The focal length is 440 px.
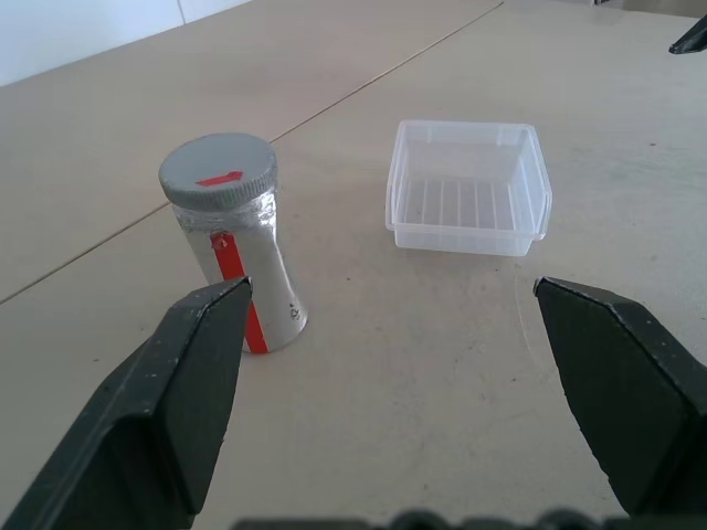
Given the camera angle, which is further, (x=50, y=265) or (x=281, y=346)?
(x=50, y=265)

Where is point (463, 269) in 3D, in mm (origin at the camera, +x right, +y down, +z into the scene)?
(71, 1, 280)

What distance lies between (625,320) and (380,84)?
0.47m

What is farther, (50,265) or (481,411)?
(50,265)

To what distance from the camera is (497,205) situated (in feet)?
1.06

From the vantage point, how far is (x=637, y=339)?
0.07 metres

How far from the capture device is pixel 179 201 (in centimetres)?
17.9

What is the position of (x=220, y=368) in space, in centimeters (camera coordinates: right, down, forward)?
(-2.5, 1.9, 8.1)

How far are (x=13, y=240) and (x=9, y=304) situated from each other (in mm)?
73

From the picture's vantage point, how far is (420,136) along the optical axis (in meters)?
0.34

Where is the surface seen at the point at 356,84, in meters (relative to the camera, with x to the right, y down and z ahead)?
(0.003, -0.209, 0.491)

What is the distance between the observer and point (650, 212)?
312 mm

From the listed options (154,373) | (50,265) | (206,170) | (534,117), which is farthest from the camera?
(534,117)

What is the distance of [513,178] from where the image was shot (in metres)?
0.33

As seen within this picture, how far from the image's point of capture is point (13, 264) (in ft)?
1.00

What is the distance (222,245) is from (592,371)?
0.497 feet

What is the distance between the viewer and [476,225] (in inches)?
12.21

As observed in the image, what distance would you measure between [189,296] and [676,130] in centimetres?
46.8

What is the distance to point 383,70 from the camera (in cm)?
51.8

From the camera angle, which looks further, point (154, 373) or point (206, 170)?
point (206, 170)

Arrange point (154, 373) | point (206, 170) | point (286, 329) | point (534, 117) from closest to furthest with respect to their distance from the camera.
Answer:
point (154, 373)
point (206, 170)
point (286, 329)
point (534, 117)

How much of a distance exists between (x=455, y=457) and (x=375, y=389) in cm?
5.1

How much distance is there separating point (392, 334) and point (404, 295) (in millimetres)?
31
